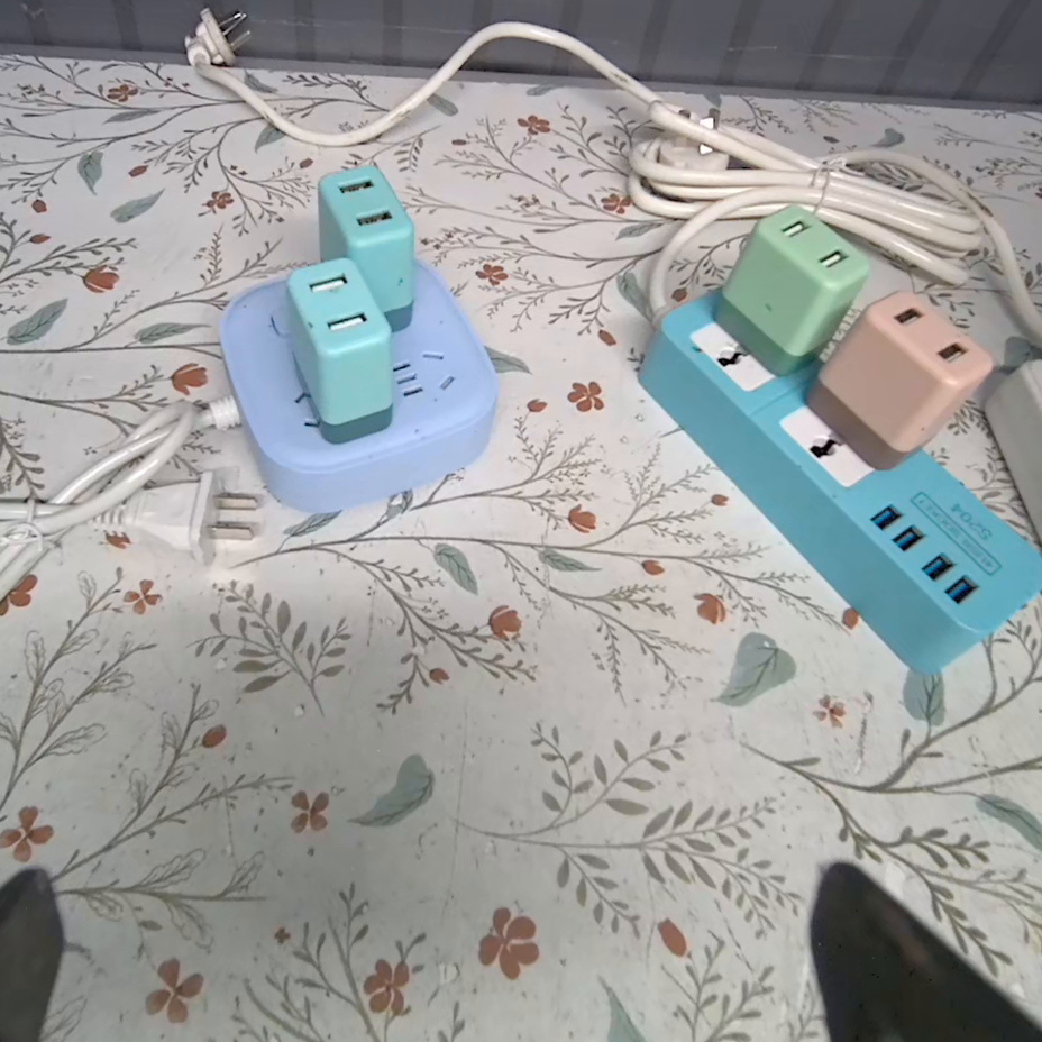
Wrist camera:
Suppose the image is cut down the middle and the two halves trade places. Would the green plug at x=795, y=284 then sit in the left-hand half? Yes.
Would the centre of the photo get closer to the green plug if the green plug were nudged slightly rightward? No.
